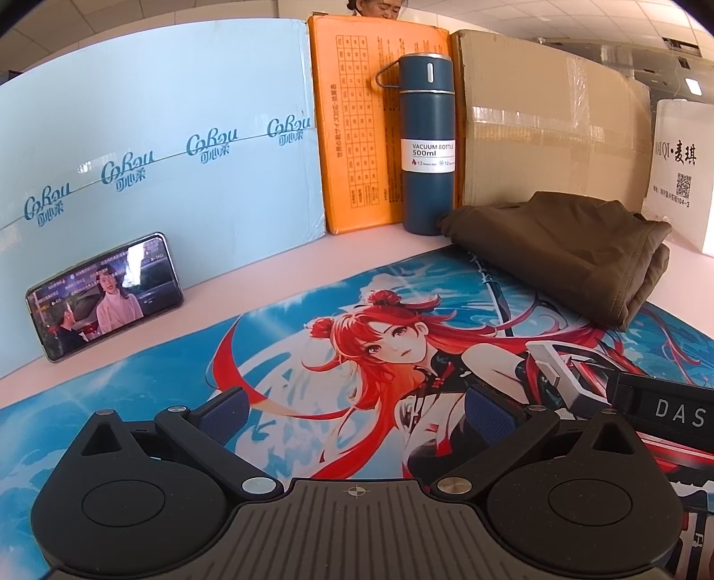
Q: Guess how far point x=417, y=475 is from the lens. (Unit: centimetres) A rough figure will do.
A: 13 centimetres
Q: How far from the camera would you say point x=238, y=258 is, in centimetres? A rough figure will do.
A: 34 centimetres
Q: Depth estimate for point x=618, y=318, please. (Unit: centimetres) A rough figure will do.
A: 18 centimetres
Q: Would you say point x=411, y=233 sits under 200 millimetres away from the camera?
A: no
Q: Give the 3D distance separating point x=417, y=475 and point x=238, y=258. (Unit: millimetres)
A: 288 millimetres
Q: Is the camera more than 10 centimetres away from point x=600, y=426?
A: no
